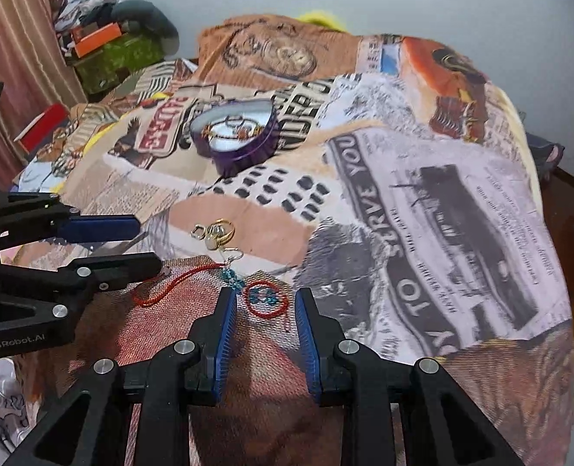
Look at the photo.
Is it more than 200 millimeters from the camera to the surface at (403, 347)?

No

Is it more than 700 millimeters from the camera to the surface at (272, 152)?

No

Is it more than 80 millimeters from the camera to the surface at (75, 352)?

Yes

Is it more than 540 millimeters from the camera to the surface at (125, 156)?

No

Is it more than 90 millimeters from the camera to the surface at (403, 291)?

Yes

